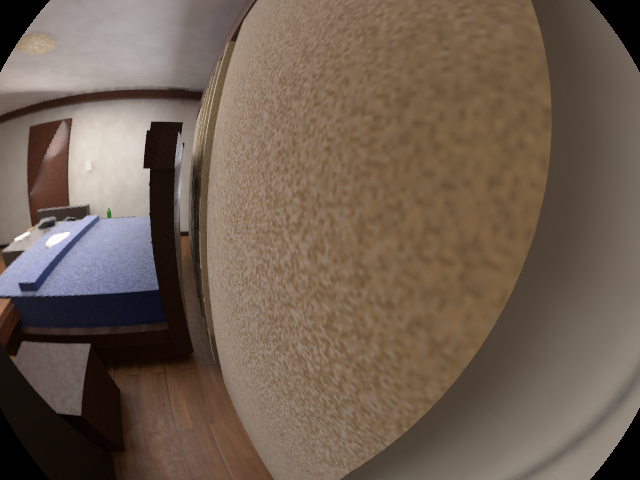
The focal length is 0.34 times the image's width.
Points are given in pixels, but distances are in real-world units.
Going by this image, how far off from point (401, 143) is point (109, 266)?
2130mm

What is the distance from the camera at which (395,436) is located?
0.379 ft

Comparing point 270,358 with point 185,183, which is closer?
point 270,358

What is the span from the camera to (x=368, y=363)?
143 mm

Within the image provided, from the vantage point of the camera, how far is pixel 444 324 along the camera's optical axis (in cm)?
9.7

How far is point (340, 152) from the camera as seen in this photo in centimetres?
15.7

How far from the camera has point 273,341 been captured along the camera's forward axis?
0.293 metres

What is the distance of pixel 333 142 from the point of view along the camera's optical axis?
163 millimetres

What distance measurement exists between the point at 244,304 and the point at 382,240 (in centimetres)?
35.8

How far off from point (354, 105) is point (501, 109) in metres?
0.105

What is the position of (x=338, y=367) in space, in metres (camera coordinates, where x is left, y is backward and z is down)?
(-0.017, -0.172, 0.114)

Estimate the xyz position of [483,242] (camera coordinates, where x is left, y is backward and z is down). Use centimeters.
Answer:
(-7.5, -8.1, 0.1)

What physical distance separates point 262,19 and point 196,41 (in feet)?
7.236

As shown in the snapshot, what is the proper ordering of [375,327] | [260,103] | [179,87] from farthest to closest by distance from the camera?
1. [179,87]
2. [260,103]
3. [375,327]

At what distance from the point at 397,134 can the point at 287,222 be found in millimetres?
149

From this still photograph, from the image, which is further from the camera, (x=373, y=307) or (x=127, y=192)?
(x=127, y=192)

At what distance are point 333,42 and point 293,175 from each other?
0.148m

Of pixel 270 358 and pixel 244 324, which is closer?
pixel 270 358

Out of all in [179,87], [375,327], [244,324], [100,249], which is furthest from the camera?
[179,87]

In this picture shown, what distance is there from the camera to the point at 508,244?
0.231ft

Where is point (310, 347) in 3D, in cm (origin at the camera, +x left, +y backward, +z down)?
(1.0, -20.8, 11.2)

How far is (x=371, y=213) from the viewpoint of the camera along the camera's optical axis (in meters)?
0.137

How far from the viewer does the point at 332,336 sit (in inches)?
6.97
